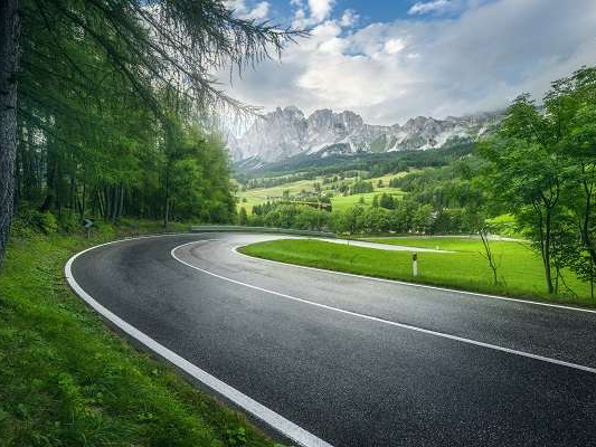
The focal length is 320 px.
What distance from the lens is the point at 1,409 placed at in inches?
84.9

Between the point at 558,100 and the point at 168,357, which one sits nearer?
the point at 168,357

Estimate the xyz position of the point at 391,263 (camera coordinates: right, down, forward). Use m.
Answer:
(6.23, 2.68, 22.28)

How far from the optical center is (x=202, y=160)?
122ft

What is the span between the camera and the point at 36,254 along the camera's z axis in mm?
11202

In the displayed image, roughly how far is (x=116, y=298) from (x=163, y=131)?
379 centimetres

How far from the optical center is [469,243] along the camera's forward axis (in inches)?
2567

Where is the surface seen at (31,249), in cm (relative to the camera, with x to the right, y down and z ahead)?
(-992, 98, 1149)

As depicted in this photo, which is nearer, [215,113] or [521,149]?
[215,113]

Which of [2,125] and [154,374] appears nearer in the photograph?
[154,374]

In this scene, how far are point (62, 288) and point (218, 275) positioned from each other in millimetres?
4050

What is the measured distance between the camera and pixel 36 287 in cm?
679

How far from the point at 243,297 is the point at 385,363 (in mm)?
3943

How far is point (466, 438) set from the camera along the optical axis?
2.87 metres

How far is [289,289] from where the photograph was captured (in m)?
8.25

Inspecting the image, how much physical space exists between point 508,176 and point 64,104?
37.9ft

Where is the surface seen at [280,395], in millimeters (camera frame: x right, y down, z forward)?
(-205, 1837, 3466)

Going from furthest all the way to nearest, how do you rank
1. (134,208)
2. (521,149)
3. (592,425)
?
(134,208), (521,149), (592,425)

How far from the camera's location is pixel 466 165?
39.1 ft

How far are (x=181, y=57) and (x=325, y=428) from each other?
239 inches

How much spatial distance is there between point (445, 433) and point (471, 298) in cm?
531

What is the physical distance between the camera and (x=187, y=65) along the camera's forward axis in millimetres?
5810

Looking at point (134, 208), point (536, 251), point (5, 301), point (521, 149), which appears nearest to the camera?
point (5, 301)
